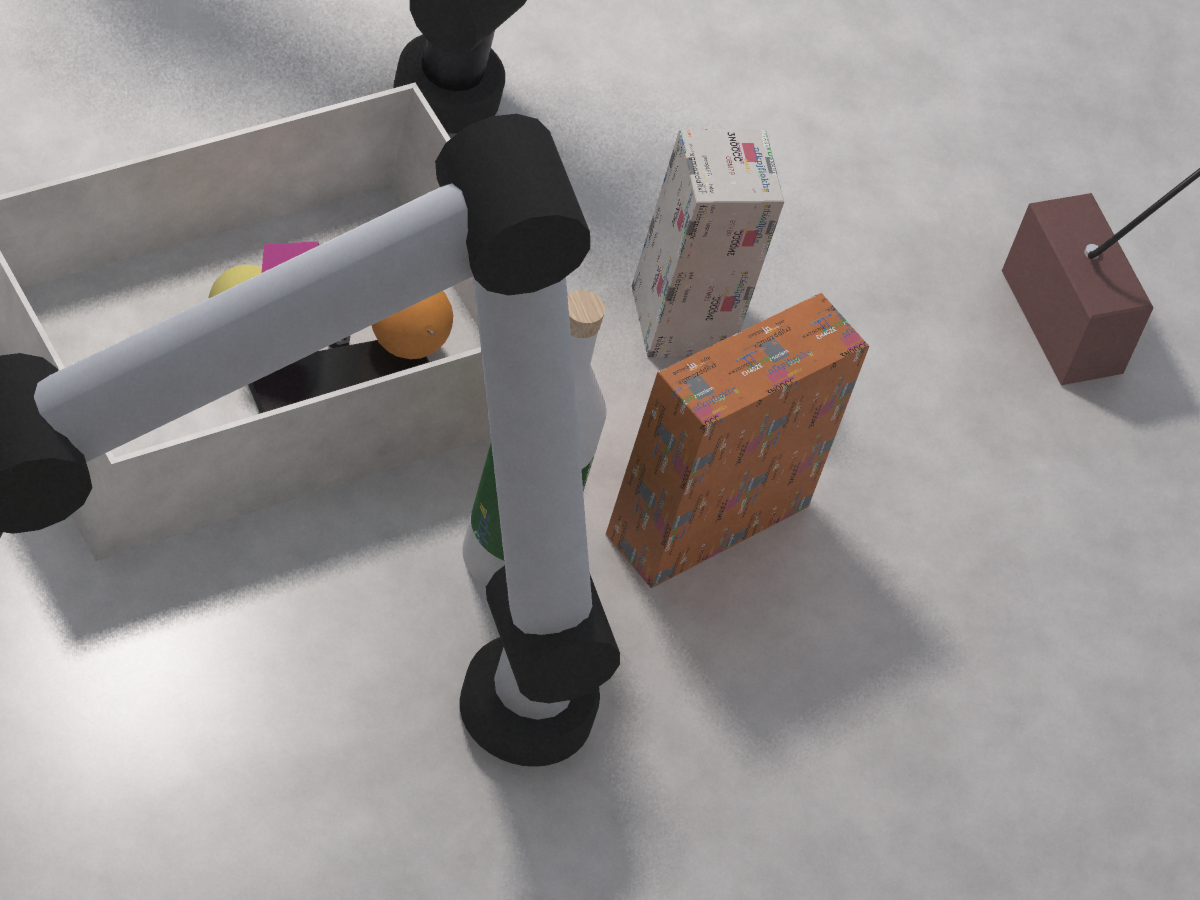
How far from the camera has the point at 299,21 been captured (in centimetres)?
354.9

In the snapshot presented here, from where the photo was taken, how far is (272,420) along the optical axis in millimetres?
3147

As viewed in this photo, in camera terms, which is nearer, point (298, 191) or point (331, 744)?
point (331, 744)

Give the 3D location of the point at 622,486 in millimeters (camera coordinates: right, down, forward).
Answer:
(17, 28, 3234)

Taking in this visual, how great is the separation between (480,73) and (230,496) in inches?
18.84

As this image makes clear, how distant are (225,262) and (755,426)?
0.481 metres

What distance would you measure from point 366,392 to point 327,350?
0.157m

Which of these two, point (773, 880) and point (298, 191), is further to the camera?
point (298, 191)

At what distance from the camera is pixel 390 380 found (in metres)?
3.184

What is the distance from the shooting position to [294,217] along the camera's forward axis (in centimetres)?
341.5

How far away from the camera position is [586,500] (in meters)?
3.301

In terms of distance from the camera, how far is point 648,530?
3229mm

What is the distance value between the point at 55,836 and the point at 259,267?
514mm

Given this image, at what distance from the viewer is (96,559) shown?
3179 millimetres

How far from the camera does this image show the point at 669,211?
10.912ft

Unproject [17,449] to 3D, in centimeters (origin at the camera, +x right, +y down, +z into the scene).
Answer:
(-35.7, 0.0, 262.1)

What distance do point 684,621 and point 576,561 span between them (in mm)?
289

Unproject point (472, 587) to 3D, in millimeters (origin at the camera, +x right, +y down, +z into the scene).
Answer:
(-96, 104, 3230)

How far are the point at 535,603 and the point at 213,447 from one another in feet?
0.964

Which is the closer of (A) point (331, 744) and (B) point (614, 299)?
(A) point (331, 744)

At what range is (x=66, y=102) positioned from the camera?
3447 mm
